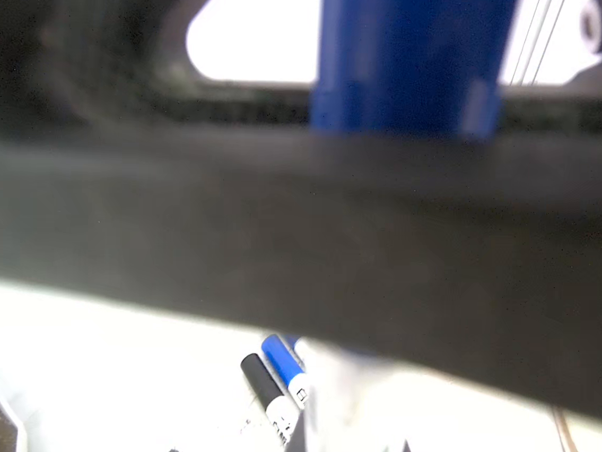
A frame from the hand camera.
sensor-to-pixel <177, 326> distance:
278mm
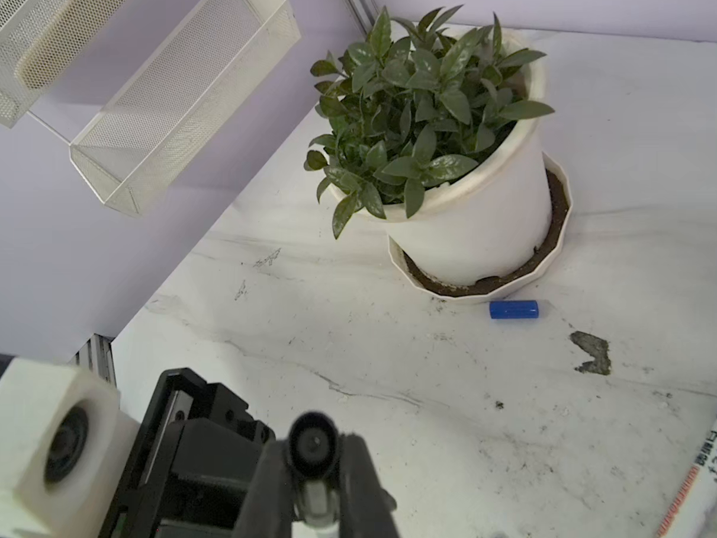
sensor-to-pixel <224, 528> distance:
152mm
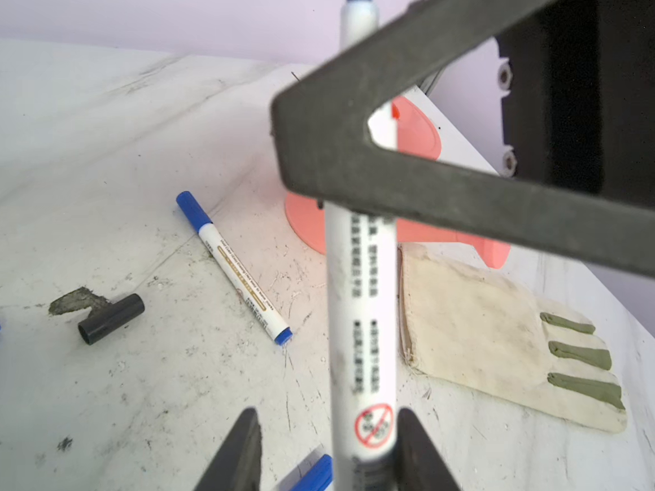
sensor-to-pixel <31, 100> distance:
309mm
